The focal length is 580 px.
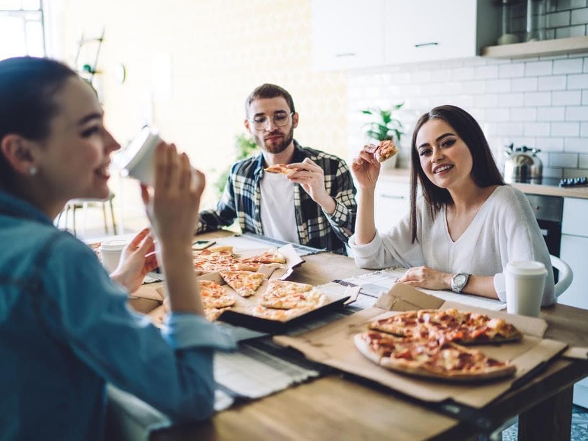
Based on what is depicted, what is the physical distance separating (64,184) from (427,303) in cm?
97

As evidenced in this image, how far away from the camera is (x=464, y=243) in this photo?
204cm

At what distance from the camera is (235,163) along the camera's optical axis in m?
3.09

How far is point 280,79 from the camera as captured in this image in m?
5.42

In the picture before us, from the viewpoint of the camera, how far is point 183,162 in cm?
106

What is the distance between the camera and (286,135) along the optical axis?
2848 mm

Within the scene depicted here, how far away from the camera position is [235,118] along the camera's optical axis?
6.02 m

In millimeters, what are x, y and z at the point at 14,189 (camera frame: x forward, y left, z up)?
(1038, 499, 55)

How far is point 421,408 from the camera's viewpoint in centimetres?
104

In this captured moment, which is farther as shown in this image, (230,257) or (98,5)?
(98,5)

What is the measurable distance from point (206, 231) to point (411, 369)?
5.87ft

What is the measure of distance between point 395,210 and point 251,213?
131cm

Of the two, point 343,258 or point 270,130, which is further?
point 270,130

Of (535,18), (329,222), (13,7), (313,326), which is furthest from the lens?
(13,7)

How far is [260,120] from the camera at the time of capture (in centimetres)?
283

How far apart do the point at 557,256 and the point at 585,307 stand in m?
0.29

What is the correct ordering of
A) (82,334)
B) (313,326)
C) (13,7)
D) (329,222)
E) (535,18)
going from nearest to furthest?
(82,334), (313,326), (329,222), (535,18), (13,7)

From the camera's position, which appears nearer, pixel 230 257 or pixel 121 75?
pixel 230 257

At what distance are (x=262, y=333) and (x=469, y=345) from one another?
0.48 meters

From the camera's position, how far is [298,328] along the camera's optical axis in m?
1.42

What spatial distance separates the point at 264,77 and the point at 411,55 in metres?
2.04

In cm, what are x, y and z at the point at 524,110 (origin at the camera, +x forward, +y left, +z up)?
(374, -147, 71)

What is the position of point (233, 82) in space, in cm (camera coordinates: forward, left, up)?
(601, 63, 142)
